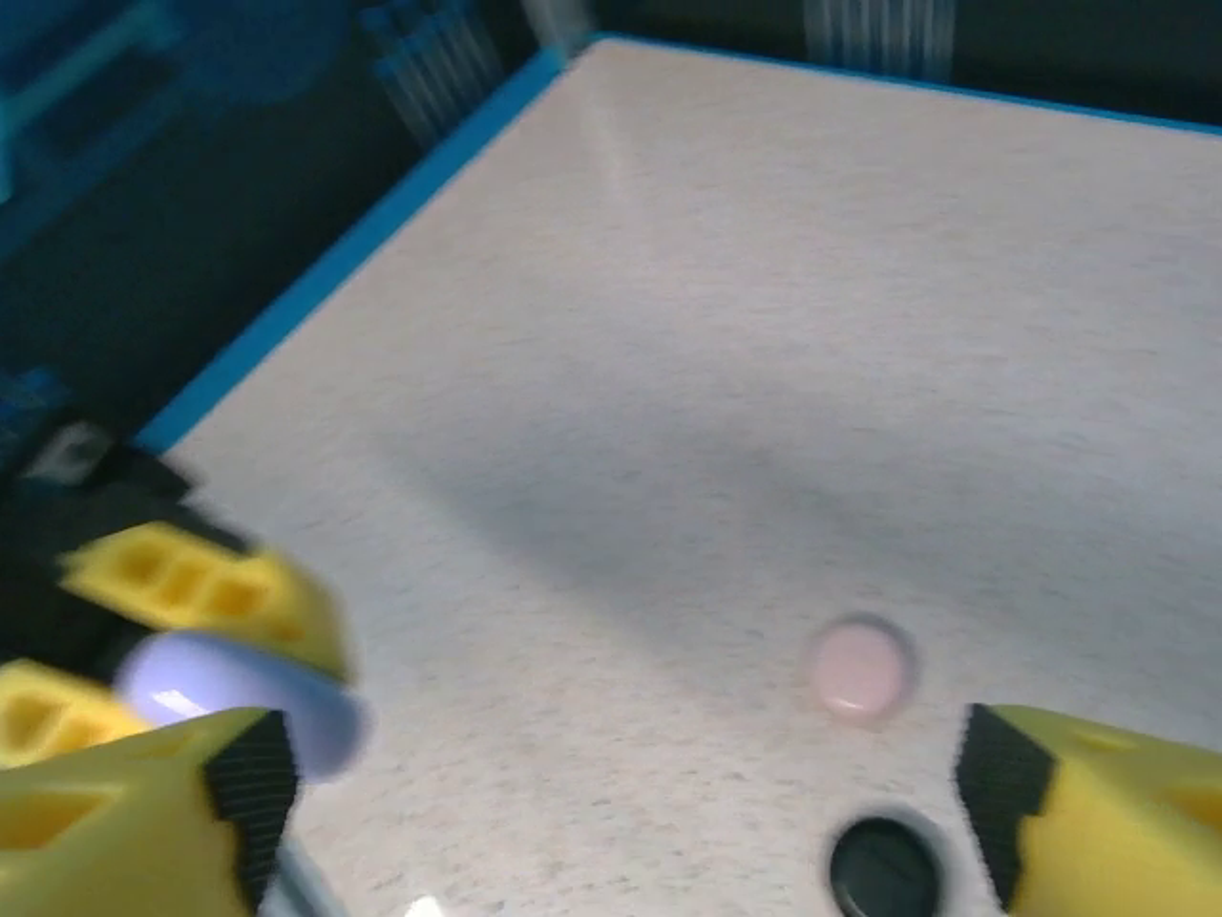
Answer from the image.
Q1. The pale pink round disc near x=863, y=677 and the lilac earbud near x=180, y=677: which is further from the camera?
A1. the pale pink round disc

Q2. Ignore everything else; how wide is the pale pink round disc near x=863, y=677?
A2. 4.9 cm

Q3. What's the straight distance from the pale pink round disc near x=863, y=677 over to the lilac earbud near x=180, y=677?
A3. 30.5 cm

